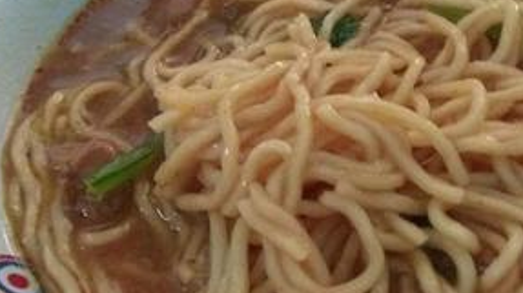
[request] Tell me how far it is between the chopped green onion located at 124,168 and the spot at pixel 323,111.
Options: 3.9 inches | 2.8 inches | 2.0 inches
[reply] 2.0 inches
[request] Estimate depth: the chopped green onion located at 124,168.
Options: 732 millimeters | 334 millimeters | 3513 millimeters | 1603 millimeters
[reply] 334 millimeters
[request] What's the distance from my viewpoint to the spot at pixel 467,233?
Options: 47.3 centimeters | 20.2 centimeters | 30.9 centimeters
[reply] 30.9 centimeters
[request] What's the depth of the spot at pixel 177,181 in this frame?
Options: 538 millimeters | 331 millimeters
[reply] 331 millimeters
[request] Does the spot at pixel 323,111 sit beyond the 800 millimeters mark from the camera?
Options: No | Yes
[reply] No
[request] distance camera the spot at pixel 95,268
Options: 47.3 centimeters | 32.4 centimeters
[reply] 32.4 centimeters
